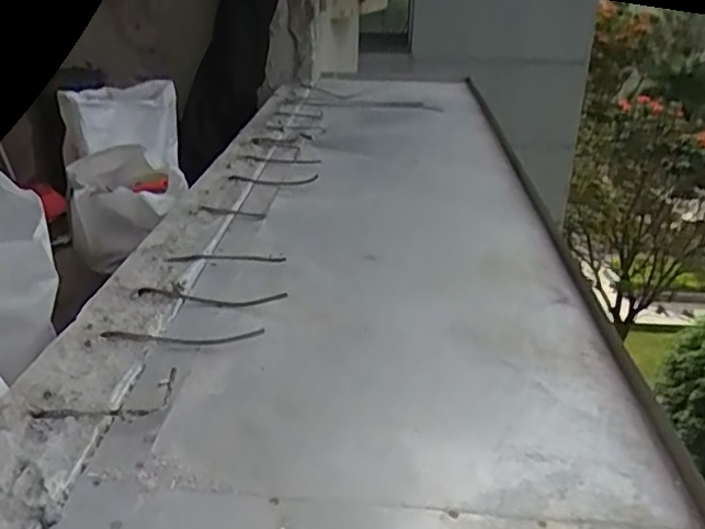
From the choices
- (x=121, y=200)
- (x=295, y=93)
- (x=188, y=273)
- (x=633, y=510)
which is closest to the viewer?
(x=633, y=510)

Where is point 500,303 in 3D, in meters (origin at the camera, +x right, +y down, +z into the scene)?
(0.224, 0.059, 1.033)

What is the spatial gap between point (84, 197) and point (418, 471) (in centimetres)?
96.5

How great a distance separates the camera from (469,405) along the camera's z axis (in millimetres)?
763

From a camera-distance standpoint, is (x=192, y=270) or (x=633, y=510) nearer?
(x=633, y=510)

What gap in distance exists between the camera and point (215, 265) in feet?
3.42

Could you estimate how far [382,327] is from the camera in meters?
0.85

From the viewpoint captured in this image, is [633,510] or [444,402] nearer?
[633,510]

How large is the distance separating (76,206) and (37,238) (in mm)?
483

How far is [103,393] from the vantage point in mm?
751

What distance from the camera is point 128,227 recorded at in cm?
130.9

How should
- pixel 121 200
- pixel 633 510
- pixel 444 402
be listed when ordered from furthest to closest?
pixel 121 200, pixel 444 402, pixel 633 510

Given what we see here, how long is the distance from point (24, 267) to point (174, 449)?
14.97 inches

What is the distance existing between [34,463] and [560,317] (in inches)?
26.92

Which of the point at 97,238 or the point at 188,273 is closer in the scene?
the point at 188,273

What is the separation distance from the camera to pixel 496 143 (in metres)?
1.66

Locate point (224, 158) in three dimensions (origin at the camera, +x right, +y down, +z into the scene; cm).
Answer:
(-28.9, -23.8, 149.2)

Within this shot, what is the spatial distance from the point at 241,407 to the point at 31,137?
208.5cm

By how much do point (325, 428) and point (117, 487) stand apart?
21.5 centimetres

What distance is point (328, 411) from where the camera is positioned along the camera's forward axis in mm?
729

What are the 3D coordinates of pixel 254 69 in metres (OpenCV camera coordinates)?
(-0.319, -0.634, 2.168)

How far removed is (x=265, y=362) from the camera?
31.88 inches

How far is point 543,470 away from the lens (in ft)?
2.25
